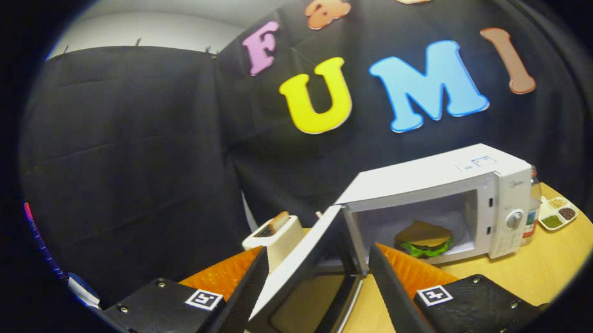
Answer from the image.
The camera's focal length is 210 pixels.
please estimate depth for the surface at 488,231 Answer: about 9.5 inches
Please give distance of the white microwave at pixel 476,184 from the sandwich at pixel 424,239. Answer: about 7.1 inches
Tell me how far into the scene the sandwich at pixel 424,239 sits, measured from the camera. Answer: about 13.9 inches
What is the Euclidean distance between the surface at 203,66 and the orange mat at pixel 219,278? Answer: about 51.5 inches
